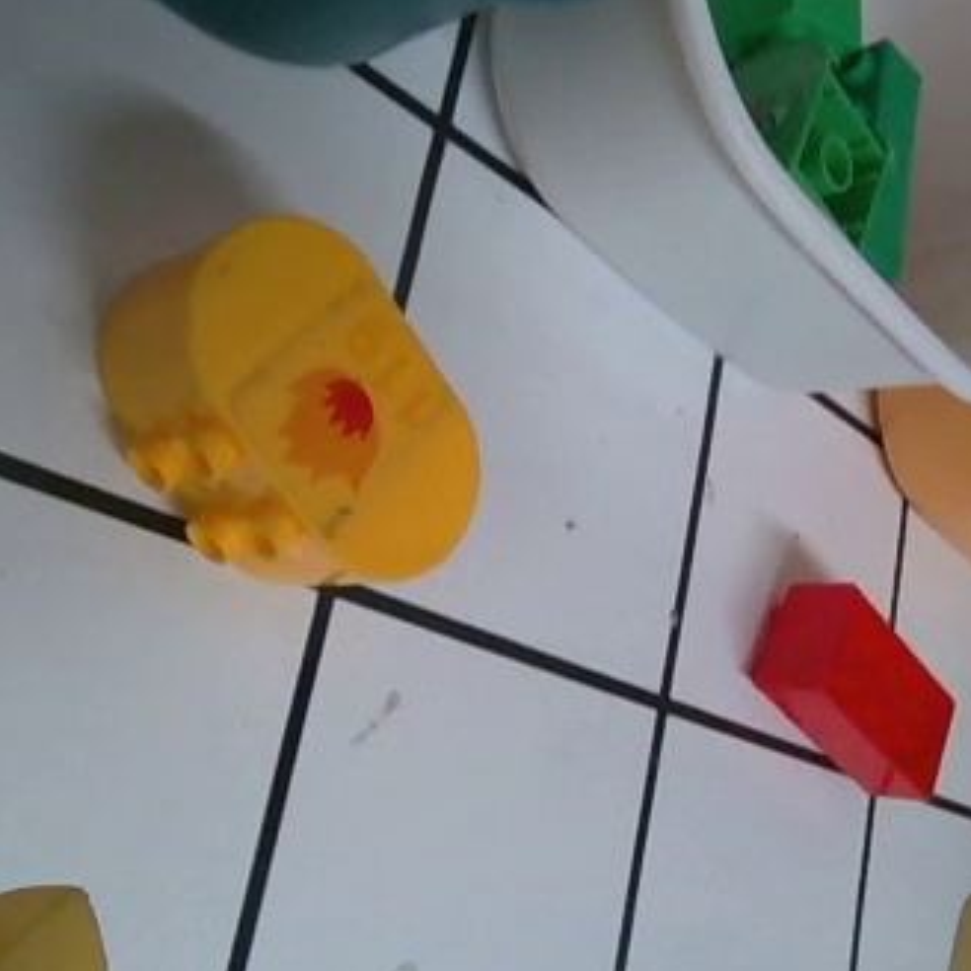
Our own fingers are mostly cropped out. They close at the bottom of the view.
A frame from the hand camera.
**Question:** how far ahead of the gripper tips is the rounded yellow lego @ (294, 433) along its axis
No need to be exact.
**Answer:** 10 cm along the approach axis.

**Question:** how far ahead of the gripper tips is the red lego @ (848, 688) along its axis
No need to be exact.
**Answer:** 18 cm along the approach axis.

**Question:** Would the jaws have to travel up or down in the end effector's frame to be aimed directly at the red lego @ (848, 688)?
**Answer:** Move the gripper down.

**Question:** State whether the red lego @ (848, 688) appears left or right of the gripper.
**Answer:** Right, that's it.

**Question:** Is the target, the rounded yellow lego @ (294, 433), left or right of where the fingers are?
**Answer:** Left, no doubt.

